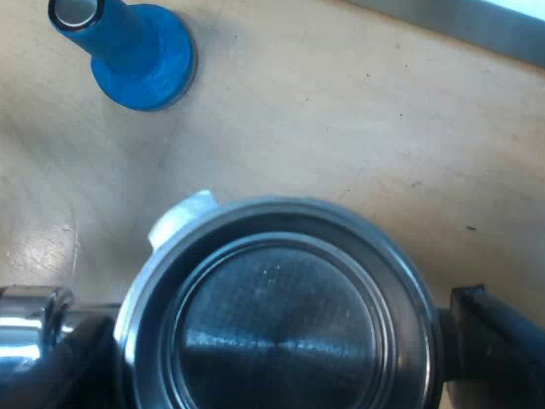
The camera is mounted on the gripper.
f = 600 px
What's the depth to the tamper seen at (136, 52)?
The tamper seen at (136, 52) is at a depth of 262 mm.
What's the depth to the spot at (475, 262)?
The spot at (475, 262) is at a depth of 257 mm.
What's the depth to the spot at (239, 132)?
The spot at (239, 132) is at a depth of 285 mm.
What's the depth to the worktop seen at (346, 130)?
The worktop seen at (346, 130) is at a depth of 275 mm.
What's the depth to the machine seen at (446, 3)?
The machine seen at (446, 3) is at a depth of 228 mm.
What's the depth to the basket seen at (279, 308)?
The basket seen at (279, 308) is at a depth of 116 mm.
